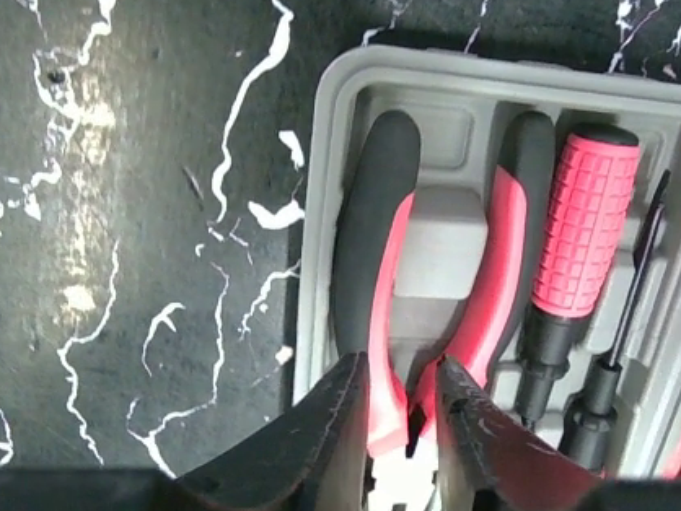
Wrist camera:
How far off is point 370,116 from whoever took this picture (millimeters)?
169 mm

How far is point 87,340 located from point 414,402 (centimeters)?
10.4 cm

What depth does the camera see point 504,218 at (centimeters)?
17.4 cm

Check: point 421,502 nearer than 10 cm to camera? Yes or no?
no

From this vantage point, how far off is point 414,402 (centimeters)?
20.6 cm

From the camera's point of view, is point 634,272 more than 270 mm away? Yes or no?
no

